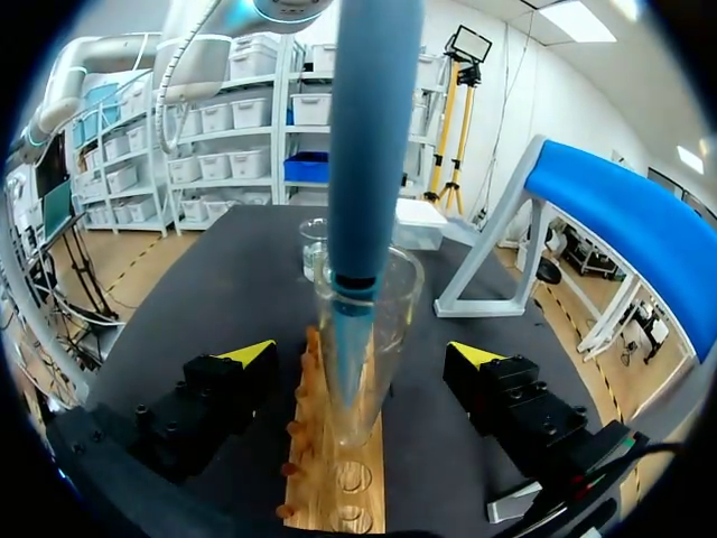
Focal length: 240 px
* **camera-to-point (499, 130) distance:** 1.86 meters.
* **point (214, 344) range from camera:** 0.24 meters.
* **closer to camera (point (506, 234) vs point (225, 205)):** Point (225, 205).
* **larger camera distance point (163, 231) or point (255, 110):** Point (163, 231).
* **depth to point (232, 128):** 1.52 meters.
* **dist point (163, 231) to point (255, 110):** 1.59 meters.
